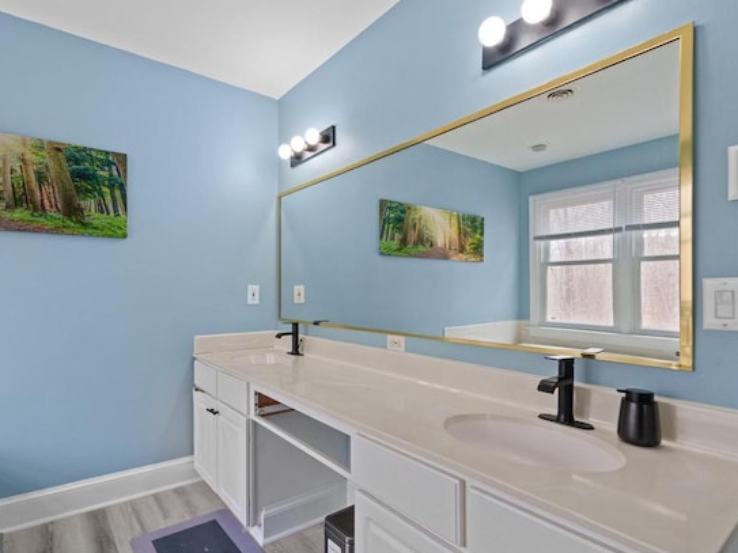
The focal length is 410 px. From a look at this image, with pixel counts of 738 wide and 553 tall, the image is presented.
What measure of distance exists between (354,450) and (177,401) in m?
1.56

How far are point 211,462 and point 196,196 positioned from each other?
1.49 metres

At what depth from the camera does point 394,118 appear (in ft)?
6.17

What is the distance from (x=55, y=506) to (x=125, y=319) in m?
0.94

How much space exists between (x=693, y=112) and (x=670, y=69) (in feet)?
0.43

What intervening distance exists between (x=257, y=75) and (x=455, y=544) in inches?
97.8

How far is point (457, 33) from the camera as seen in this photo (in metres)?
1.60

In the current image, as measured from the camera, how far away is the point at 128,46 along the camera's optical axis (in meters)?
2.09

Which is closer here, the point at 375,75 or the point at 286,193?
the point at 375,75

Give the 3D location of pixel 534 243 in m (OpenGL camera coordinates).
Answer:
(0.54, 0.11, -1.39)

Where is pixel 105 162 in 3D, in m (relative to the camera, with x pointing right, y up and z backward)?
(-1.38, 0.60, -2.04)

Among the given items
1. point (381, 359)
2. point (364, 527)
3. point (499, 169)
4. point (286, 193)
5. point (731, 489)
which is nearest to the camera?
point (731, 489)

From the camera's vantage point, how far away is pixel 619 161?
3.96 feet

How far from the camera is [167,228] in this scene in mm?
2251

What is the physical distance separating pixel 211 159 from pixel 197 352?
116cm

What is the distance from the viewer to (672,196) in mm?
1100

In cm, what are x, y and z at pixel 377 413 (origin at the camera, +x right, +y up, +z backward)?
(2, -42, -126)

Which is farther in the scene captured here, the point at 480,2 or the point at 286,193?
the point at 286,193

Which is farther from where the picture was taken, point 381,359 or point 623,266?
point 381,359

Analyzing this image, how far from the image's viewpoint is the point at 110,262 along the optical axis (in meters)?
2.06

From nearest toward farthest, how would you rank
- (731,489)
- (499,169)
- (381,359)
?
1. (731,489)
2. (499,169)
3. (381,359)

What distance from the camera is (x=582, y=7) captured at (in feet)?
4.08

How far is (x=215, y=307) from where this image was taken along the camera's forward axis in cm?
243
